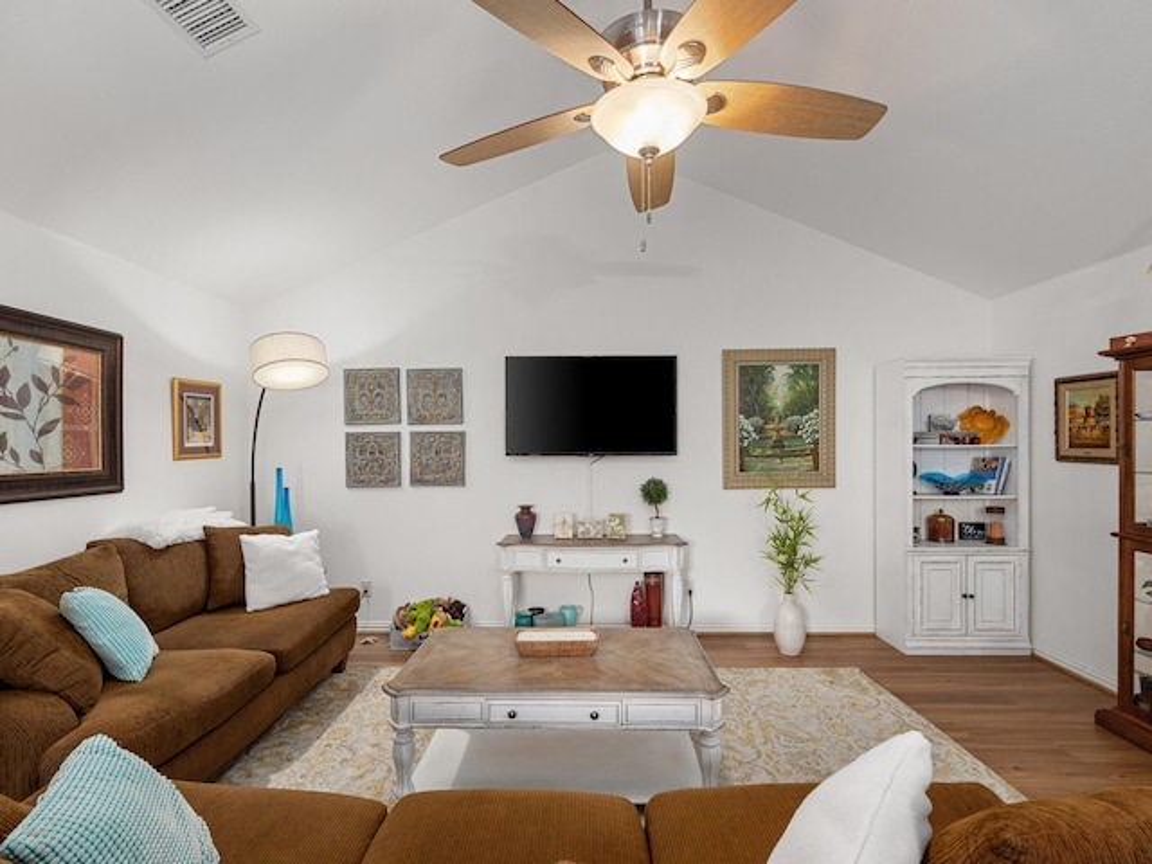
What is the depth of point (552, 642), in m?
2.643
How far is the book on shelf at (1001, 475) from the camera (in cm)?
419.1
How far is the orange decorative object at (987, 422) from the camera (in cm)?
422.7
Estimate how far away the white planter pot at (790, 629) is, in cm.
409.0
